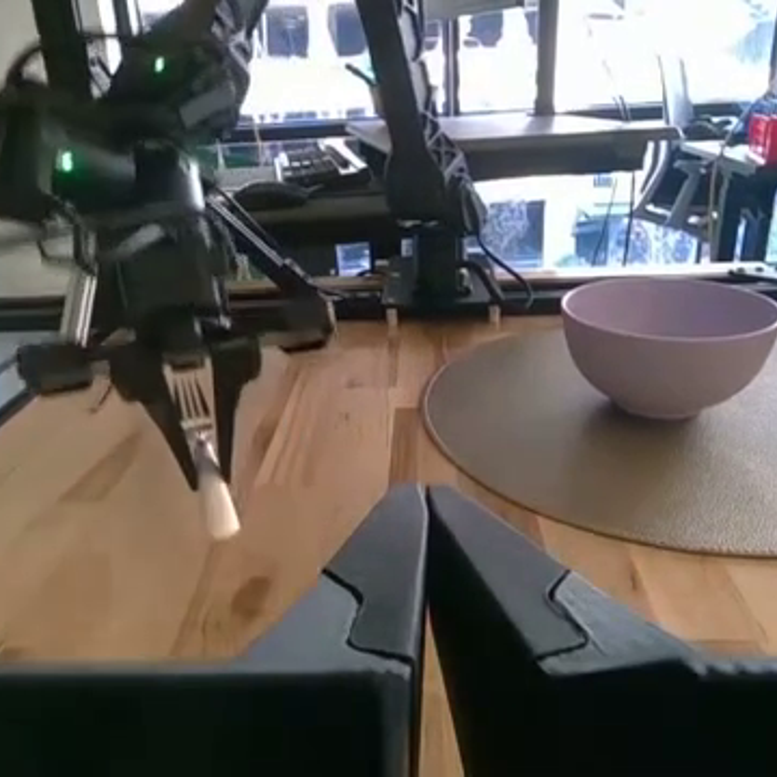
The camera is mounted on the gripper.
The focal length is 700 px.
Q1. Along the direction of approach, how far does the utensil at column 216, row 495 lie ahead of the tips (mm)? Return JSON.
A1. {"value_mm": 246}

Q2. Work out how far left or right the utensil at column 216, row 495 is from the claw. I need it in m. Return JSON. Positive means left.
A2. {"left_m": 0.094}

